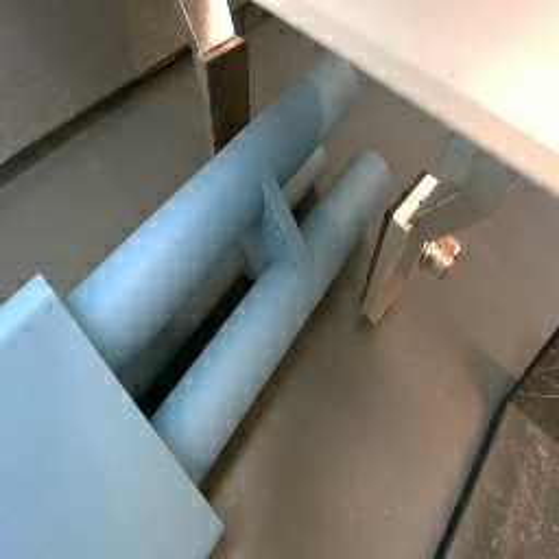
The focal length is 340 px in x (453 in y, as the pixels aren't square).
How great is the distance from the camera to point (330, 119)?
0.390 ft

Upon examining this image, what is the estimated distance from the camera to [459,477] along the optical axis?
0.113 metres

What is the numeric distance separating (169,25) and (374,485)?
20.0 centimetres

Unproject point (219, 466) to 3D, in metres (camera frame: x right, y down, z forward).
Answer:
(-0.018, 0.046, 0.114)

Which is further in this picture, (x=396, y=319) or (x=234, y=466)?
(x=396, y=319)

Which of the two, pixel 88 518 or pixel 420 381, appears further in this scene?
pixel 420 381

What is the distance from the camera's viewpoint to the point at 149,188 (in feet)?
0.534

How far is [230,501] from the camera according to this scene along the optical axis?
10.9 centimetres

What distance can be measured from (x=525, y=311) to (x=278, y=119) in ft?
0.385

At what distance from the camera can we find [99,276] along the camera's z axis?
8.0 centimetres

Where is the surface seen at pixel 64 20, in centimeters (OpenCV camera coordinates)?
(-10.1, -9.5, 16.5)

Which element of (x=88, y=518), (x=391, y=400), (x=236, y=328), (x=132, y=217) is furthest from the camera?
(x=132, y=217)

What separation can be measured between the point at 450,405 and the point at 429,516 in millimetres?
31

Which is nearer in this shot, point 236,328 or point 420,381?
point 236,328

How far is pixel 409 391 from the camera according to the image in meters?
0.125

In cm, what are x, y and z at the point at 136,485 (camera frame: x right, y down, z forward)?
(-2.9, 3.3, 7.3)

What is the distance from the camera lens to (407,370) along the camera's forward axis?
0.422 ft

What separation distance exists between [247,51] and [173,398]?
0.290 feet

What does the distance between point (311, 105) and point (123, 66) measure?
122 mm

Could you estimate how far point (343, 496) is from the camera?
0.363ft

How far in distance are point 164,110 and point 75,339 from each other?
0.145 metres

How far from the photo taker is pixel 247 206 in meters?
0.099

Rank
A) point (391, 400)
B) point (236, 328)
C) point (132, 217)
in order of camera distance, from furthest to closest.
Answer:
point (132, 217)
point (391, 400)
point (236, 328)
